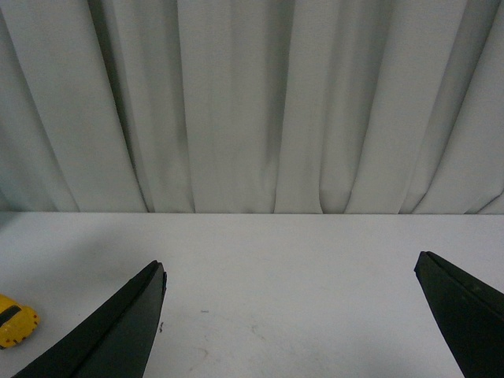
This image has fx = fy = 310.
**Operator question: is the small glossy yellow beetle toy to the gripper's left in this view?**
yes

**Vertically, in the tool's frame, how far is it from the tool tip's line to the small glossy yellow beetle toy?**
Go 9.3 inches down.

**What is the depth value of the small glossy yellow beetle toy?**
Looks like 14.0 inches.

